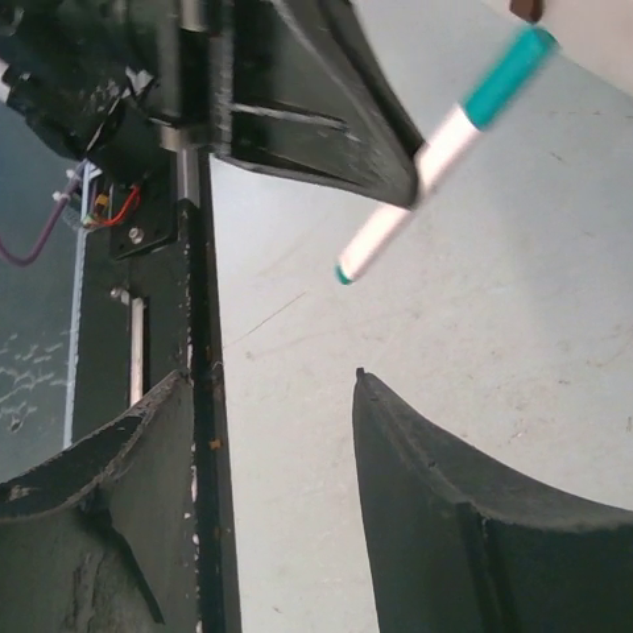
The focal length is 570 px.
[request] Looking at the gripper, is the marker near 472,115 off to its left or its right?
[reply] right
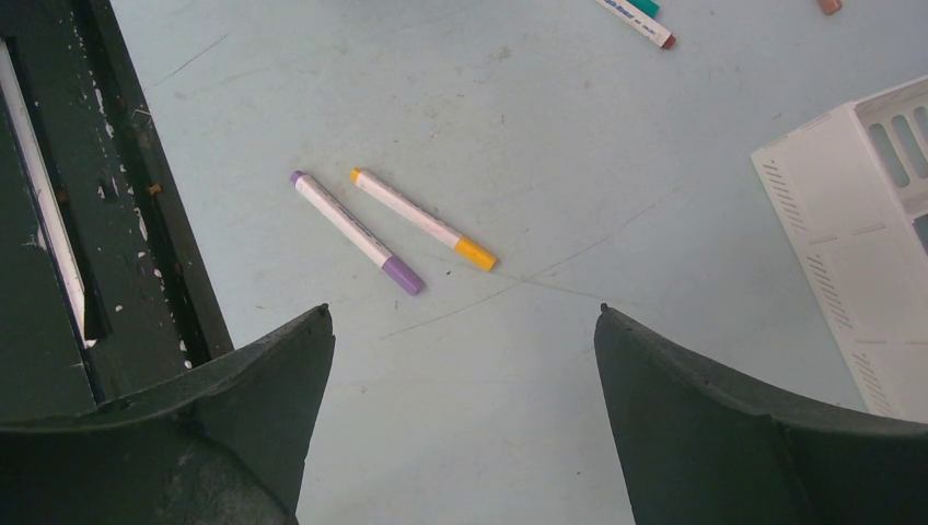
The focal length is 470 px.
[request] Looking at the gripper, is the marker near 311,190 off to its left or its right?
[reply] left
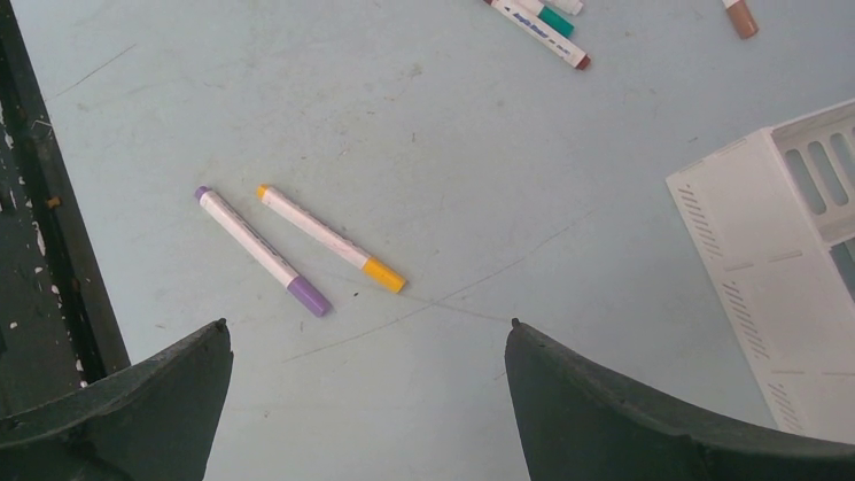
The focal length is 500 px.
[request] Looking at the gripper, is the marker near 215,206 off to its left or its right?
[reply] left
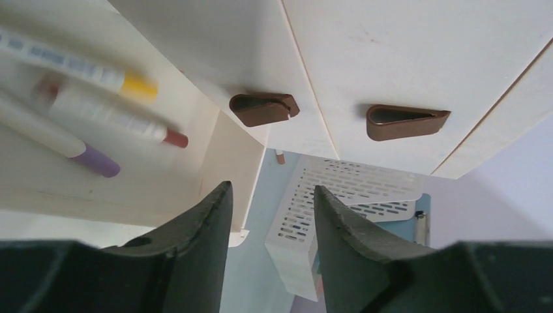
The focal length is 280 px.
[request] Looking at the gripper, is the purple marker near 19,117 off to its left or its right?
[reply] left
